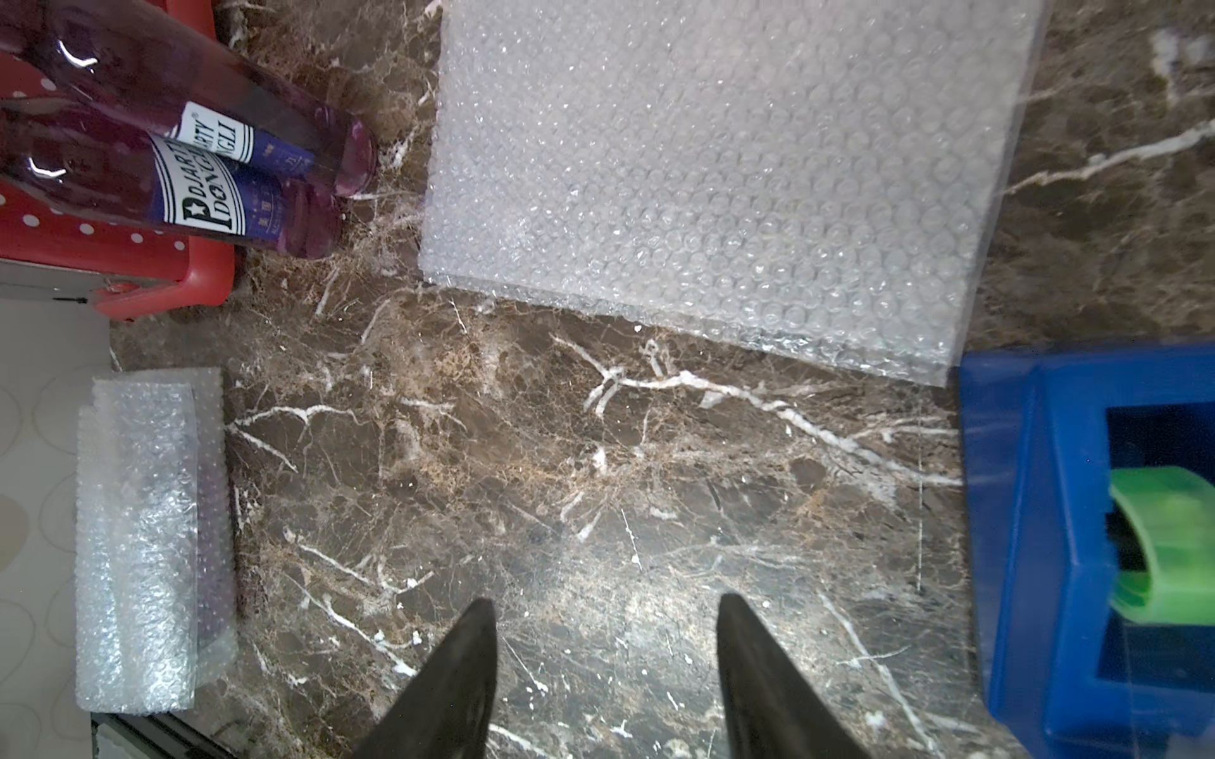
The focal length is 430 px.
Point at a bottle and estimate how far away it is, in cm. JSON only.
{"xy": [116, 51], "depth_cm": 19.1}
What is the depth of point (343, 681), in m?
0.355
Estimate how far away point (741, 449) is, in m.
0.228
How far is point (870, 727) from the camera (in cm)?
21.2
